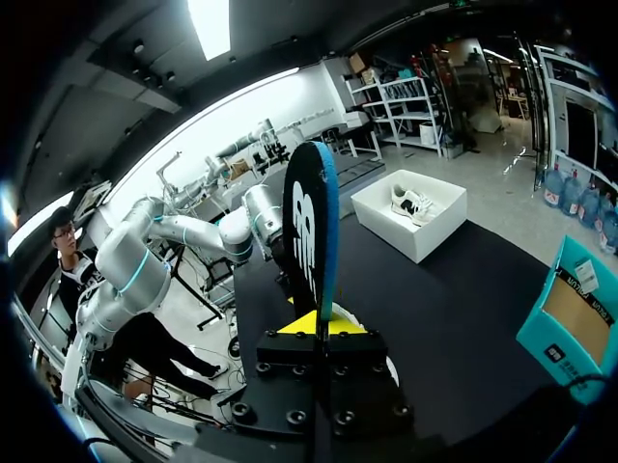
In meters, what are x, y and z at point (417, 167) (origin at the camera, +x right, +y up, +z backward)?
(1.504, 1.120, -2.858)

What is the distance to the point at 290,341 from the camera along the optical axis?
0.257 ft

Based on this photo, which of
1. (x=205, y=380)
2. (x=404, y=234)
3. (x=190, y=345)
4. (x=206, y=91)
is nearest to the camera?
(x=404, y=234)

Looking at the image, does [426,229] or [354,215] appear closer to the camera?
[426,229]

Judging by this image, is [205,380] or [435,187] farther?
[205,380]

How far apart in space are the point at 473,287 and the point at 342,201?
0.845 metres

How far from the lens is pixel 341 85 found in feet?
12.976

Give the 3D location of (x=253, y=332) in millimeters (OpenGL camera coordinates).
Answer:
(-258, -351, -659)

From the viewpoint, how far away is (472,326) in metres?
0.382

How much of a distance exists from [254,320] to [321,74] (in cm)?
532.2

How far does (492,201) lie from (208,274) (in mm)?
3258

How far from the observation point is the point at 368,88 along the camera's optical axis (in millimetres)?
3462

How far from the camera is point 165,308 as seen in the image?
2.562 meters

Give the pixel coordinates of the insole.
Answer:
(312, 237)

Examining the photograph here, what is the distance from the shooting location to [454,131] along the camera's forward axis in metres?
2.535

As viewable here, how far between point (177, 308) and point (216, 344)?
1.429 m

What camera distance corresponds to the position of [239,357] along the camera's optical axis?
4.802 ft

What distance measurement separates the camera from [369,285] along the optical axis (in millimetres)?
636
